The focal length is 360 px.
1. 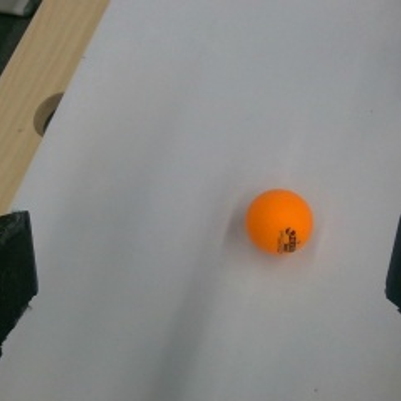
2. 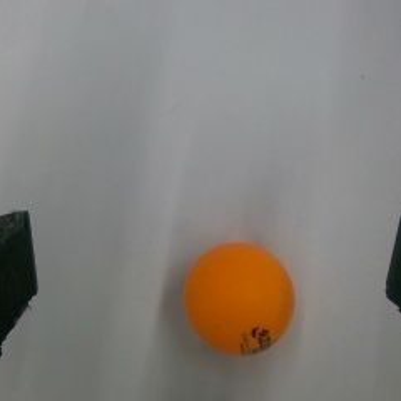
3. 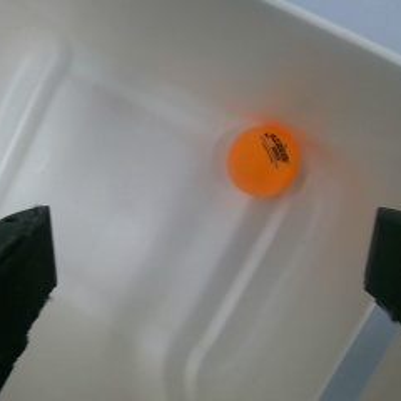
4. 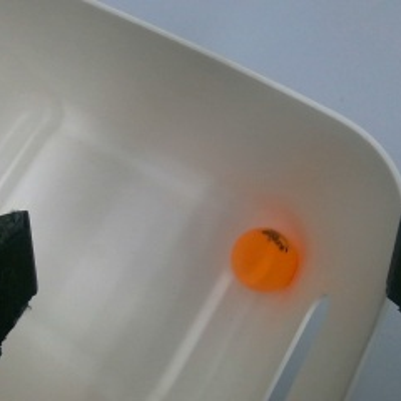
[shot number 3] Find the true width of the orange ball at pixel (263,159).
Roughly 4.4 cm.
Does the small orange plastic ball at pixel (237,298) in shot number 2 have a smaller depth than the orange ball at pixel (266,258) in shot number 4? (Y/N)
Y.
